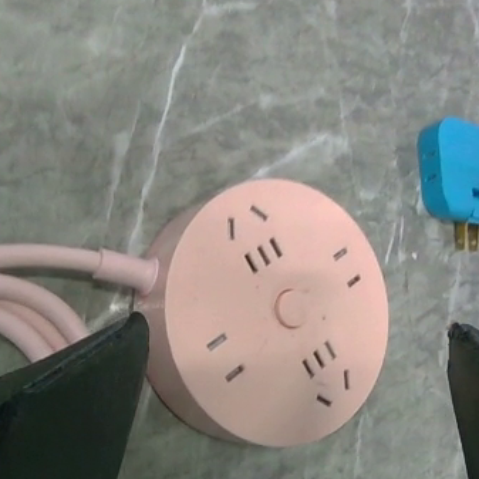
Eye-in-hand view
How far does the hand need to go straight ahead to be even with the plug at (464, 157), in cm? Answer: 16.5 cm
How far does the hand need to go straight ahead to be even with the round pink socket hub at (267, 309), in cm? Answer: 3.5 cm
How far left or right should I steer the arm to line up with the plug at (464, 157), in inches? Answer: 3.4 in to the right
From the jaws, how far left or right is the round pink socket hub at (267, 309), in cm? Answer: 1.3 cm to the left
